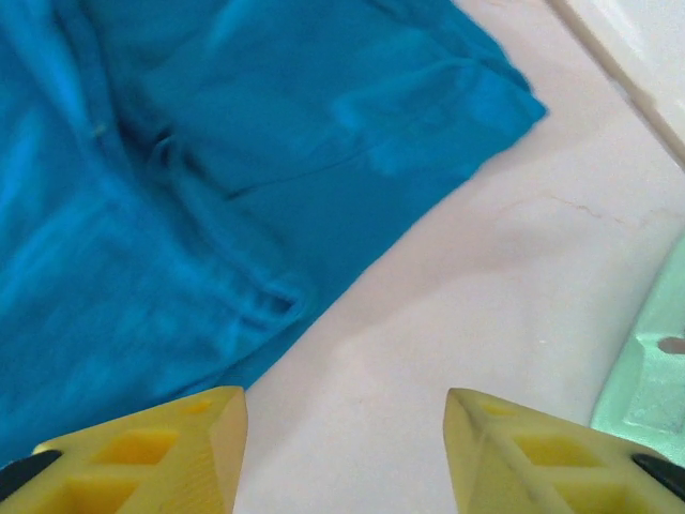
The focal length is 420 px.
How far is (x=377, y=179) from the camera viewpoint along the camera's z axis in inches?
10.61

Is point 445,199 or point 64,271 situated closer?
point 64,271

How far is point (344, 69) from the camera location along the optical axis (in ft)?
0.898

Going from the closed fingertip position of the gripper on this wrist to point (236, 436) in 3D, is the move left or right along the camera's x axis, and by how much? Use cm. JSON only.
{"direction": "left", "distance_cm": 2.3}

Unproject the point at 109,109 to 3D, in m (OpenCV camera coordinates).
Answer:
(-0.119, -0.076, 0.215)

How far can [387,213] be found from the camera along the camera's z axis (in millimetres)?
269

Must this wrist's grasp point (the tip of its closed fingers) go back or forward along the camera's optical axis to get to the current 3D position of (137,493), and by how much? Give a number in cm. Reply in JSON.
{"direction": "back", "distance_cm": 4.0}

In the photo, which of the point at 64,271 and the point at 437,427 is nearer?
the point at 64,271

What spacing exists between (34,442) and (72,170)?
133 mm

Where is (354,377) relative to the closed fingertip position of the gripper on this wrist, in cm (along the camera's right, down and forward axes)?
(0.7, 3.7, 15.4)

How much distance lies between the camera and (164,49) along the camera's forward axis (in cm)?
23.6

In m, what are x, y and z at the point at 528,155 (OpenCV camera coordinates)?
(0.145, -0.078, 0.322)

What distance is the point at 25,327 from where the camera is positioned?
19.9 cm

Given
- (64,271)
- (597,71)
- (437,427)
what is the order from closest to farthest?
(64,271) < (437,427) < (597,71)

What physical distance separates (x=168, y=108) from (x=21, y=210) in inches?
3.48

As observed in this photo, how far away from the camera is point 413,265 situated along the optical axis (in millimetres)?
273

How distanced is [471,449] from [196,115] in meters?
0.213

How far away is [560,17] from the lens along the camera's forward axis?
1.210 feet

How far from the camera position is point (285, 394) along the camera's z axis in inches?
9.21

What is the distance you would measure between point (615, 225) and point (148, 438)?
37.4 centimetres

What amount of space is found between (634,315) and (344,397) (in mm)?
245

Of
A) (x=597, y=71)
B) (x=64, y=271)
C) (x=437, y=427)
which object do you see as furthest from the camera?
(x=597, y=71)

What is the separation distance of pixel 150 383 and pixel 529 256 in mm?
259

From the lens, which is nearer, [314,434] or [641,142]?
[314,434]

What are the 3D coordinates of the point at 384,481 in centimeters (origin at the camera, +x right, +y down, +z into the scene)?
(2.6, 13.0, 24.2)

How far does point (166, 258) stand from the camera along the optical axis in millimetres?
224

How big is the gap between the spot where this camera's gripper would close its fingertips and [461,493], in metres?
0.029
